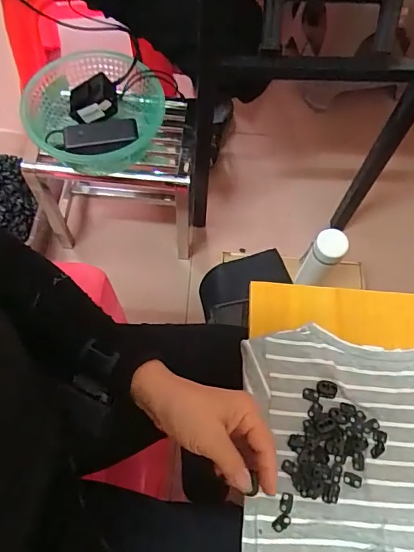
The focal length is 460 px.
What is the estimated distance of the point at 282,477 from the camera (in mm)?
464

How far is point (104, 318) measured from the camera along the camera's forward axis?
0.44 m

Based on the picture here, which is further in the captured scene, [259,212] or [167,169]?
[259,212]

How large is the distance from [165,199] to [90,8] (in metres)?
0.42

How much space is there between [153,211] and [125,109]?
0.29 metres

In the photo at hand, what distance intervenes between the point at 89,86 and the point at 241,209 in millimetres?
527

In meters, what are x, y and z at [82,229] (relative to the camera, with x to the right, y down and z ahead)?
(-0.327, -0.122, 1.196)

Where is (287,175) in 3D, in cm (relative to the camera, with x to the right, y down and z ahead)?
(21.9, -27.2, 123.7)

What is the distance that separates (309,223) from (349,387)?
748mm

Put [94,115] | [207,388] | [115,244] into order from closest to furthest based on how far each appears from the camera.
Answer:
[207,388], [94,115], [115,244]

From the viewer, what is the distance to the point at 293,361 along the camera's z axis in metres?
0.51

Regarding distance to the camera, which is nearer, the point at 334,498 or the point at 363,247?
the point at 334,498

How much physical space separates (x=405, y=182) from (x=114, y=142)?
0.84m

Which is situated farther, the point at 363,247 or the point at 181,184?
the point at 363,247

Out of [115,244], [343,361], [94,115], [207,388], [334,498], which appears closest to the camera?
[207,388]

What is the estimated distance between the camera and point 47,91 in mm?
862

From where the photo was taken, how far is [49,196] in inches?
39.78

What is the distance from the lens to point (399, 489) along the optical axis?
0.46 m

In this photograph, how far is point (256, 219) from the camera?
1.22m

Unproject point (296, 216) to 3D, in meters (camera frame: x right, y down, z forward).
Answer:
(0.235, -0.158, 1.207)

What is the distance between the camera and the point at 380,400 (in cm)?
49.7

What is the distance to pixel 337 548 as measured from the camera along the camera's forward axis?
44.0 cm

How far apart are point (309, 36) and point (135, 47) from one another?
815 mm
